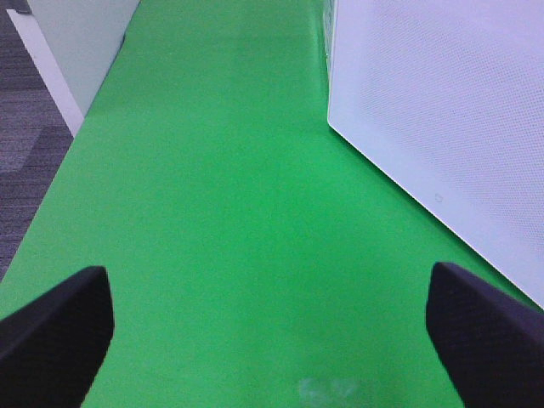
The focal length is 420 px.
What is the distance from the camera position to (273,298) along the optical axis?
0.383m

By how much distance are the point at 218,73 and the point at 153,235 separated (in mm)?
289

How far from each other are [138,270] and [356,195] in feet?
0.779

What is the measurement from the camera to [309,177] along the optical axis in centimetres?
47.7

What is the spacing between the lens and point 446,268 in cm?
11.3

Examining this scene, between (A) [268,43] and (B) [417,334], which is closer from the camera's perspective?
(B) [417,334]

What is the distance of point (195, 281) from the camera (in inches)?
15.71

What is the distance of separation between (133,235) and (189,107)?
0.210 meters

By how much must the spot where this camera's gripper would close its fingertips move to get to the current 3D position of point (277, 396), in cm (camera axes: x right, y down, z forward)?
(0.6, 13.3, 20.9)

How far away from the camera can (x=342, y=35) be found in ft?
1.388

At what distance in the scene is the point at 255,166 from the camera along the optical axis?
0.494 metres

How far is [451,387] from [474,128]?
0.202 metres

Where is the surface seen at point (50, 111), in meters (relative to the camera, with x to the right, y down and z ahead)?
(-0.802, -0.269, 1.545)

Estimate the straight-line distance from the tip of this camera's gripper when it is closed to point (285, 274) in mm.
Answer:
284

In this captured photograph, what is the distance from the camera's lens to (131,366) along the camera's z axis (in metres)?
0.352

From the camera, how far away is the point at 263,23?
70.8 centimetres

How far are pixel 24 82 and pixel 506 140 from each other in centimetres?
182.2

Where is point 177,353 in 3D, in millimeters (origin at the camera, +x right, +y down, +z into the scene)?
(-79, 141, 356)

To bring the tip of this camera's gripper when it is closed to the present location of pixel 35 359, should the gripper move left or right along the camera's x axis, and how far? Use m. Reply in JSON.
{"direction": "left", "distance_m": 0.046}

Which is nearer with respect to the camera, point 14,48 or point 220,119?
point 220,119

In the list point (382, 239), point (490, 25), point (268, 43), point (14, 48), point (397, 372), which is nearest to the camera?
point (490, 25)

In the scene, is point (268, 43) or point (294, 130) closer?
point (294, 130)

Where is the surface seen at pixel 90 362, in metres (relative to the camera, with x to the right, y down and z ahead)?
(-0.046, 0.045, 0.107)

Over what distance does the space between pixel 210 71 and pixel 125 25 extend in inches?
7.63

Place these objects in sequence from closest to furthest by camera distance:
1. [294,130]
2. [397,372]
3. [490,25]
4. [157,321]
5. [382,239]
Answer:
[490,25] → [397,372] → [157,321] → [382,239] → [294,130]

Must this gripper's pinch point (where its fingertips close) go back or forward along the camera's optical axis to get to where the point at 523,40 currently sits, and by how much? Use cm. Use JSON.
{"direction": "forward", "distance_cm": 15.1}

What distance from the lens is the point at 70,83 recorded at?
1.760 ft
